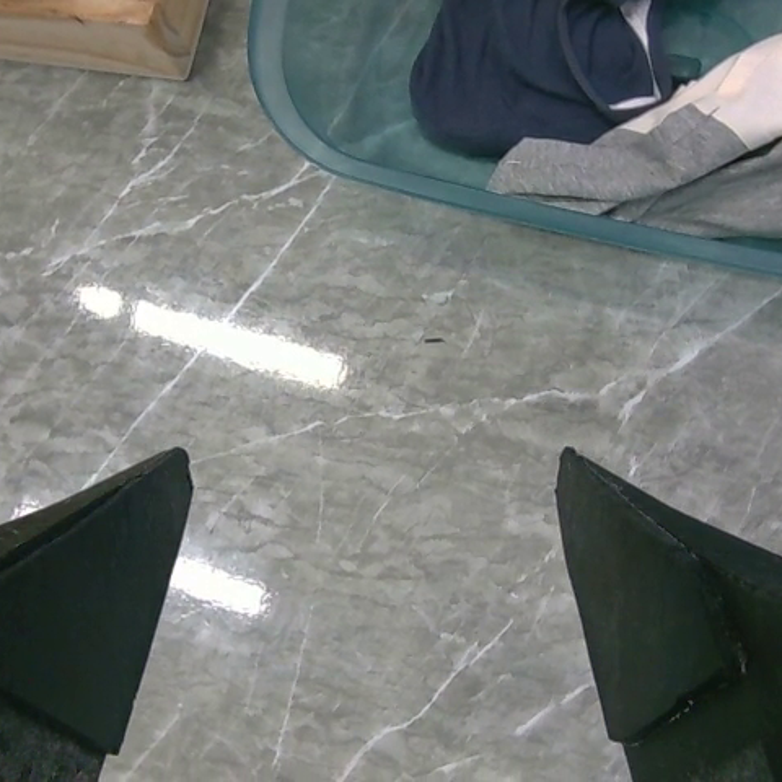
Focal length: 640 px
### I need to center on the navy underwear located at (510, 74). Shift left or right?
right

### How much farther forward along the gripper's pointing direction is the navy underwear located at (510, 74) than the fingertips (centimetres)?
28.8 centimetres

